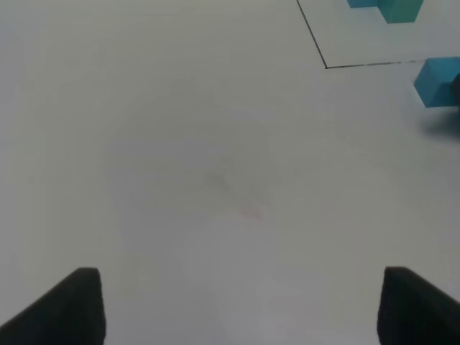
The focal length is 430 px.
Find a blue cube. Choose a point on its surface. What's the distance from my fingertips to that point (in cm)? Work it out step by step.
Where the fingertips would meet: at (245, 281), depth ≈ 12.4 cm
Blue cube: at (438, 80), depth ≈ 48.5 cm
Forward = object depth - fingertip depth = 48.5 - 12.4 = 36.1 cm
Right of the fingertips ≈ 22.2 cm
Down from the fingertips ≈ -13.4 cm
Straight-line distance = √(forward² + right² + down²) = √(36.1² + 22.2² + (-13.4)²) = 44.4 cm
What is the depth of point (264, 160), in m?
0.439
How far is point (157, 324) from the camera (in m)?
0.335
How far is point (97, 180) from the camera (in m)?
0.405
